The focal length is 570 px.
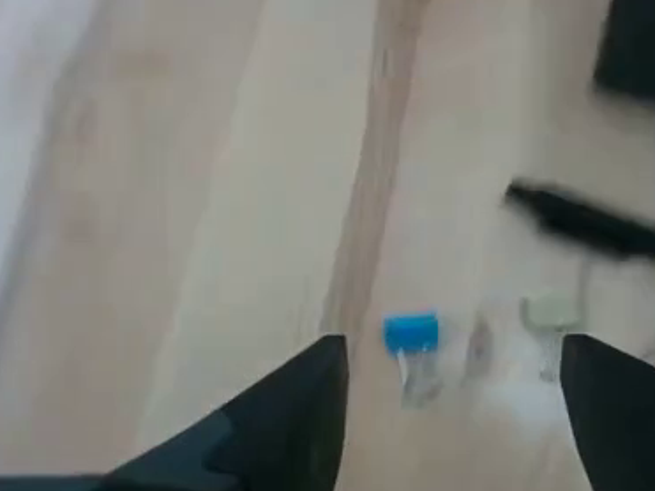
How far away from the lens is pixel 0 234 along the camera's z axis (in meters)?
0.190

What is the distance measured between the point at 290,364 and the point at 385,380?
8.1 cm

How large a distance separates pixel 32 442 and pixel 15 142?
0.094m

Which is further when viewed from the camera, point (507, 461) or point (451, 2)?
point (451, 2)

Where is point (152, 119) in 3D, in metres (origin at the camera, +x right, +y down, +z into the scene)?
(-0.056, -0.041, 0.196)

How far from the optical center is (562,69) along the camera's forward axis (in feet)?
0.612

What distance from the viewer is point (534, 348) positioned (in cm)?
16.4

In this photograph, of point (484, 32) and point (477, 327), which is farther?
point (484, 32)

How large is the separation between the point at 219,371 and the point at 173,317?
0.86 inches

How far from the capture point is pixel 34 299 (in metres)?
0.184

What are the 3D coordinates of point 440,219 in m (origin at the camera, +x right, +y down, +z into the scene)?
(0.036, -0.008, 0.177)

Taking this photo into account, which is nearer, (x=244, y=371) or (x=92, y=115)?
(x=244, y=371)

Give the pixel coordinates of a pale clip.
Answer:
(548,313)

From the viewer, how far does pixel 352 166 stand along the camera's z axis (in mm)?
185

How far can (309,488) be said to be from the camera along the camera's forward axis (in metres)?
0.079

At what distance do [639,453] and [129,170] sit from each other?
167 mm

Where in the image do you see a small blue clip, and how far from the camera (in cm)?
(408, 336), 16.4 cm

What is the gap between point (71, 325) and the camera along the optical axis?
18.1cm

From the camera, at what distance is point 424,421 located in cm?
16.2
